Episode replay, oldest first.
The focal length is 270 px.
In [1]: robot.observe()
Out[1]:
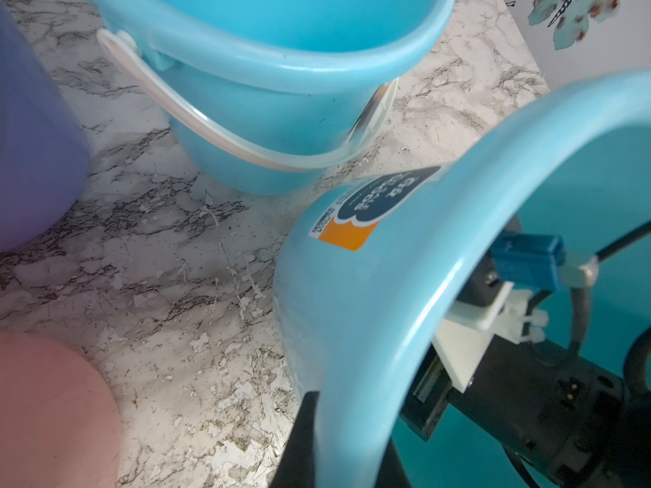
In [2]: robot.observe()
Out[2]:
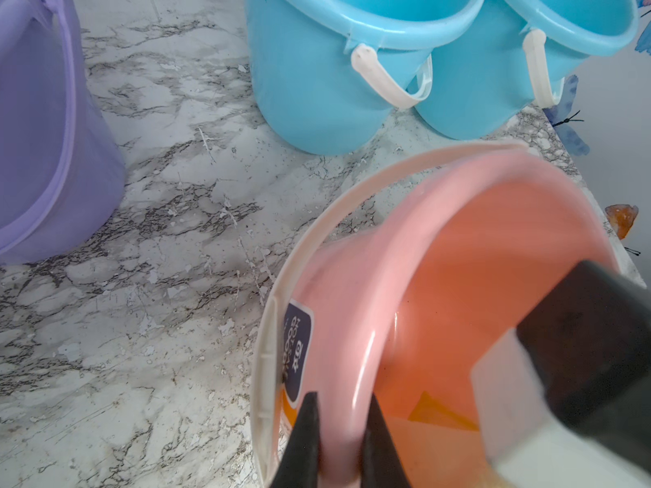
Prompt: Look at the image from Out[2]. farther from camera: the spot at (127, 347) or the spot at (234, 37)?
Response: the spot at (234, 37)

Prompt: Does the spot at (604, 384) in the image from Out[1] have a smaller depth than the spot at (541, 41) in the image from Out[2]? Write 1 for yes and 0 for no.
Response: 1

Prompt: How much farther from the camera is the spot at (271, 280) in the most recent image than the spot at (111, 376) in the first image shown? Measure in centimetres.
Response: 7.5 cm

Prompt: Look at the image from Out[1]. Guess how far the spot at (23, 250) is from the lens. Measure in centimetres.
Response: 22.2 cm

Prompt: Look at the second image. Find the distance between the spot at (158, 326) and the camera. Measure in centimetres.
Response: 25.5 cm

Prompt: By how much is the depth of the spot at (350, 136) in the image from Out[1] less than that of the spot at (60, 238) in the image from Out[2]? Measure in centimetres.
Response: 3.5 cm

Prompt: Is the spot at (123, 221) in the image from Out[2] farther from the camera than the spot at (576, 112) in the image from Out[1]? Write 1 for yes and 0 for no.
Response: 1

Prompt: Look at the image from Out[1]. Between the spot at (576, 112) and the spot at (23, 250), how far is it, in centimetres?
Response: 33.6 cm

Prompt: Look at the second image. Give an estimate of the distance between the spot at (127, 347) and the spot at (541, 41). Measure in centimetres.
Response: 44.6 cm

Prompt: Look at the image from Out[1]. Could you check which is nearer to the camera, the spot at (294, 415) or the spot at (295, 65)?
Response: the spot at (295, 65)

